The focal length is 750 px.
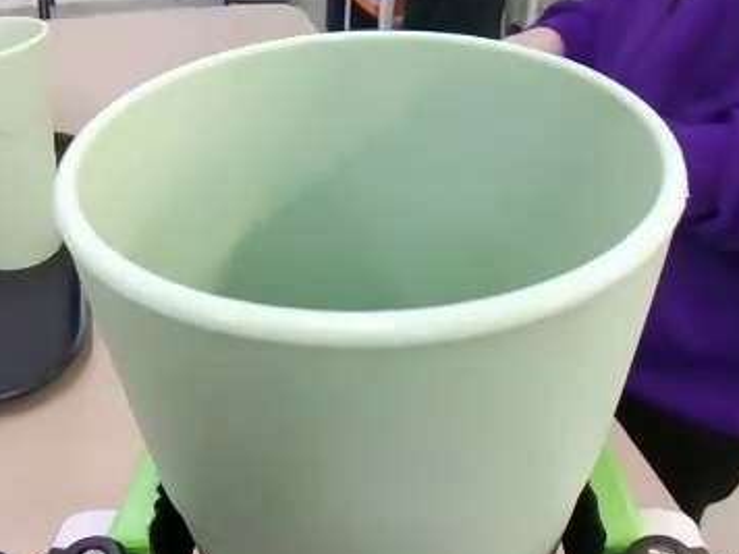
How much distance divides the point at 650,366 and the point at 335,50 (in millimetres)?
580

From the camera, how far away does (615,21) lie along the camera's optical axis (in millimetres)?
611

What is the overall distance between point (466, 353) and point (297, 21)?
3.186ft

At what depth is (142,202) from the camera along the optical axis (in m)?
0.109

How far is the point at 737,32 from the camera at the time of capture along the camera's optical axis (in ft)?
1.594

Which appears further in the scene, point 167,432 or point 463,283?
point 463,283

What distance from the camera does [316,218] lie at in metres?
0.136

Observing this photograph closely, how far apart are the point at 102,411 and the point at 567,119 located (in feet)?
1.144

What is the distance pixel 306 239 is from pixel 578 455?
67 millimetres

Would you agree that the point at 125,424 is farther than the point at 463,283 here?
Yes

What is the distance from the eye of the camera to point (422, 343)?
0.064 meters

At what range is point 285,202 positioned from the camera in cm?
13.2

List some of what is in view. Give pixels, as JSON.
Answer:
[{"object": "cup", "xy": [372, 322]}]

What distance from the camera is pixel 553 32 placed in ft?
2.074

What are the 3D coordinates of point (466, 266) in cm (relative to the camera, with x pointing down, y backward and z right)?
(-0.2, -13.5, 1.7)

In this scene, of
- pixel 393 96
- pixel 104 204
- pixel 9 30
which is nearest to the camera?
pixel 104 204

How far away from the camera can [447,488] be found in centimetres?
7.8

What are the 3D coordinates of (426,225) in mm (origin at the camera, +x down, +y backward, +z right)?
(-9, -135, 10)
